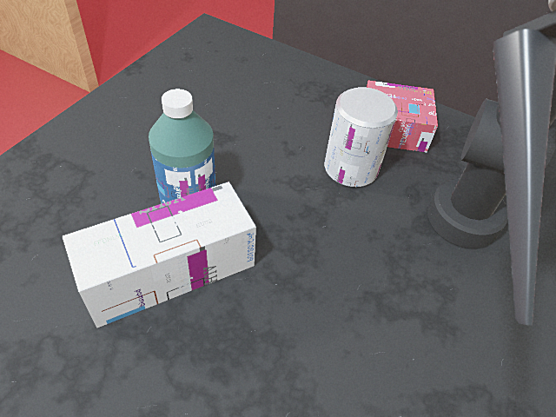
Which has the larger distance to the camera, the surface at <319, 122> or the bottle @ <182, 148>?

That would be the surface at <319, 122>.

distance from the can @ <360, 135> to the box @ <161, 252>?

Just about 26.5 cm.

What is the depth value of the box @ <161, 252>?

Close to 47.0 cm.

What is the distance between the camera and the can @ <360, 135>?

Roughly 57.1 cm.

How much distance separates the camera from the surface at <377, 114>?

The surface at <377, 114> sits about 57.0 cm away.

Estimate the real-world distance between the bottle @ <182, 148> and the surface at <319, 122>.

28.0 cm or so.

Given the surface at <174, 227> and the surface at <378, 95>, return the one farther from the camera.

The surface at <378, 95>.

